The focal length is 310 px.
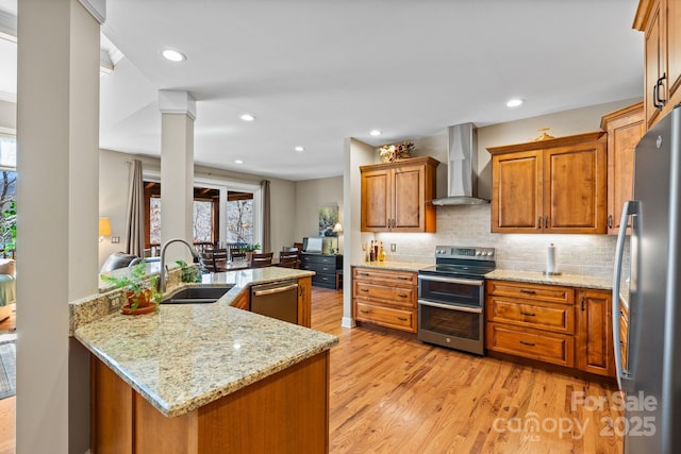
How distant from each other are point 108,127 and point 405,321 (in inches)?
178

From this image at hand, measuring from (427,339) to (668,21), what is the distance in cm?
317

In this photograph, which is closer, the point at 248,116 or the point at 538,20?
the point at 538,20

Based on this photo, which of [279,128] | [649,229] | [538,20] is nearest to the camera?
[649,229]

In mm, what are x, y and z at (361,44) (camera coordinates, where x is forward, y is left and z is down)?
(2078, -141, -1245)

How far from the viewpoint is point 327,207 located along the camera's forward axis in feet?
25.1

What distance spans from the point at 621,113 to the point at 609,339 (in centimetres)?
189

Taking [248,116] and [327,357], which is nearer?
[327,357]

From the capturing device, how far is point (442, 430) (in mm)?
2070

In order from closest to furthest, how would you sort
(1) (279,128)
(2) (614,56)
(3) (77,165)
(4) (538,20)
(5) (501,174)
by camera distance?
(3) (77,165) < (4) (538,20) < (2) (614,56) < (5) (501,174) < (1) (279,128)

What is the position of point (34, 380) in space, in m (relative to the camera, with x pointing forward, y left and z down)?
(1.37, 1.37, 0.69)

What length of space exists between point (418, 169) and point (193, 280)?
9.42 feet

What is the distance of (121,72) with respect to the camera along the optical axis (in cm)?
324

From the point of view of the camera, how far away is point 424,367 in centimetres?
302

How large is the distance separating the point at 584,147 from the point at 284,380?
11.0ft

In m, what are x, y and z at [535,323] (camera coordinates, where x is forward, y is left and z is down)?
(2.94, -1.88, 0.93)

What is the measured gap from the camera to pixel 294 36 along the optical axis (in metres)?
2.00

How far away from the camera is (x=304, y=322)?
313 centimetres

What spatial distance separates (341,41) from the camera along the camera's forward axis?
2.05m

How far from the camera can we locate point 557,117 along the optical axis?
3301 mm

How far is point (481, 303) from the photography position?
126 inches

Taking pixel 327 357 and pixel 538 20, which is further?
pixel 538 20

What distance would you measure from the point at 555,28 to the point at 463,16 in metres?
0.62
